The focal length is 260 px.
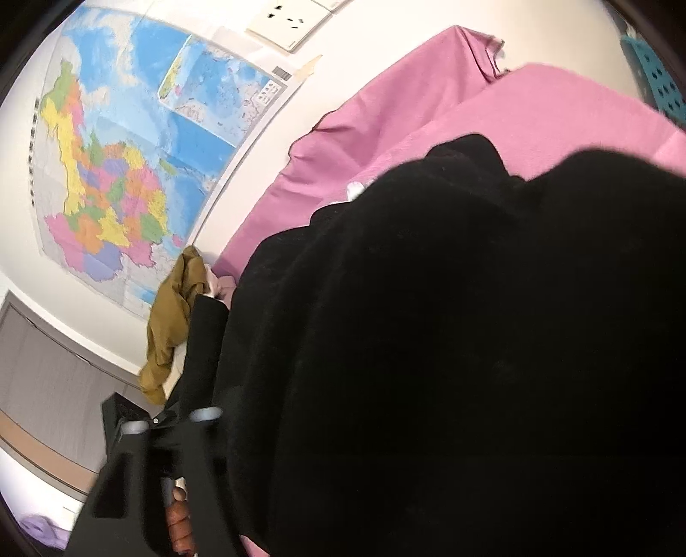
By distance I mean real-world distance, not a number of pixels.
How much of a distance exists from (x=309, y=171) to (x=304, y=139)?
56 millimetres

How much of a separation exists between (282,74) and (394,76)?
161mm

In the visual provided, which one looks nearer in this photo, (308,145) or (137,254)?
(308,145)

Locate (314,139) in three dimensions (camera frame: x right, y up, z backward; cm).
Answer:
(-4.7, 23.5, -36.0)

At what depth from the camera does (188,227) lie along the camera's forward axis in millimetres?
501

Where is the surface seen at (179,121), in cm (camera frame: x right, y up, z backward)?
(-28.4, 29.4, -31.7)

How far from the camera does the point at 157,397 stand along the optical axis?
1.793ft

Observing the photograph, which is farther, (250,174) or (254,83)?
(250,174)

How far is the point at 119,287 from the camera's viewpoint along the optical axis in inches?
25.59

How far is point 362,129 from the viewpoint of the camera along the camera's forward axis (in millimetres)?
338

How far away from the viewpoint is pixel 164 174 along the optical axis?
1.286 ft

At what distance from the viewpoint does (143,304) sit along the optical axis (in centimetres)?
72.3

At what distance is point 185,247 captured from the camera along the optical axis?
0.542 metres

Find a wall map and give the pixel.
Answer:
[128, 171]

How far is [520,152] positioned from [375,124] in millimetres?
246

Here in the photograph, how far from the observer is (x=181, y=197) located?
1.445 feet

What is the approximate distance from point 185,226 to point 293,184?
0.922ft
